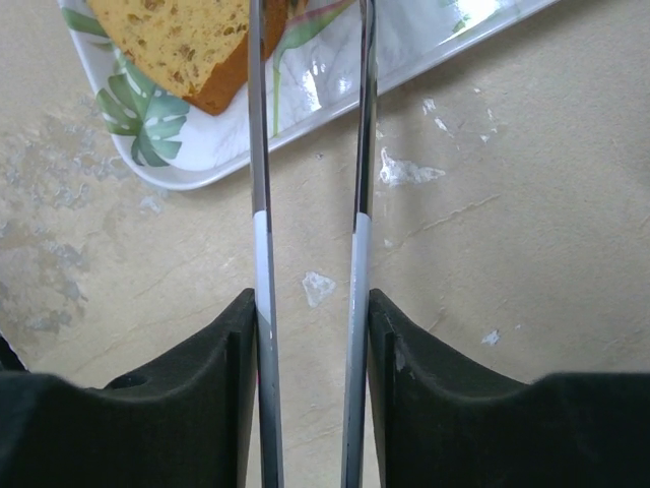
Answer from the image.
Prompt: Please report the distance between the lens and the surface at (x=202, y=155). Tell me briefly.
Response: The surface at (x=202, y=155) appears at a camera distance of 23.1cm.

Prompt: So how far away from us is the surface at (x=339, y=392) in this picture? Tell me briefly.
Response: The camera is separated from the surface at (x=339, y=392) by 22.0cm.

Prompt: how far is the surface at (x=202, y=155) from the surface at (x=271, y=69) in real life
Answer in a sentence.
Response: The 3D distance between the surface at (x=271, y=69) and the surface at (x=202, y=155) comes to 5.7cm.

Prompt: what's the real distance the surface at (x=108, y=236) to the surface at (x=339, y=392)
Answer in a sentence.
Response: In the real scene, the surface at (x=108, y=236) and the surface at (x=339, y=392) are separated by 15.9cm, point to point.

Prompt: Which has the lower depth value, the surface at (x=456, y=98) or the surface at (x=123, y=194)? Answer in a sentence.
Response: The surface at (x=456, y=98) and the surface at (x=123, y=194) differ in depth, and the closer of them is the surface at (x=456, y=98).

